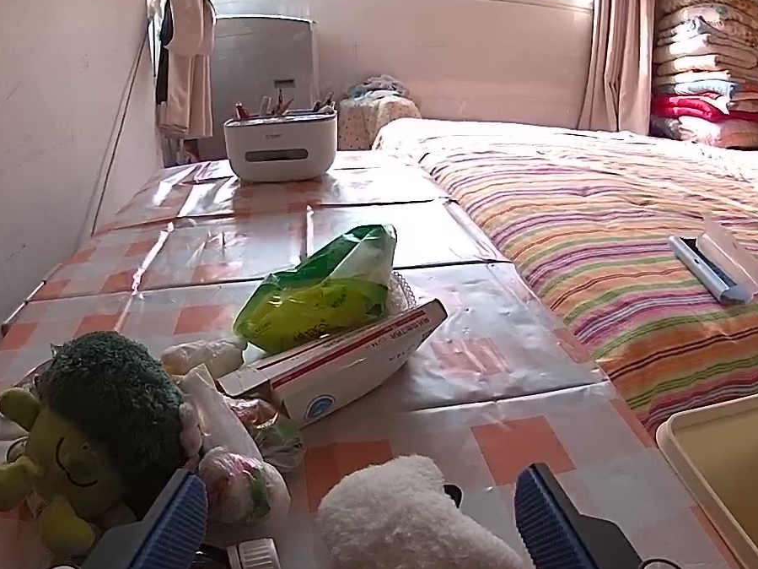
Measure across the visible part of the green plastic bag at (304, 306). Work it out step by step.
Physical span ≈ 12.9 cm
Endpoints: (247, 339), (392, 258)
Apparent span = √((392 − 247)² + (339 − 258)²) = 166 px
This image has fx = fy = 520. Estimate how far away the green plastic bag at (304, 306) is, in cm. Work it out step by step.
Distance from the camera = focal length × physical span / apparent span = 520 × 12.9 / 166 = 40.4 cm
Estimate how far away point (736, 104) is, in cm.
185.9
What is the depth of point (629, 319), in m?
0.468
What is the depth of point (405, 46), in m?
2.461
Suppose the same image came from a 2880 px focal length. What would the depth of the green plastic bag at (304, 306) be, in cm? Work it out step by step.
Distance from the camera = focal length × physical span / apparent span = 2880 × 12.9 / 166 = 223.8 cm
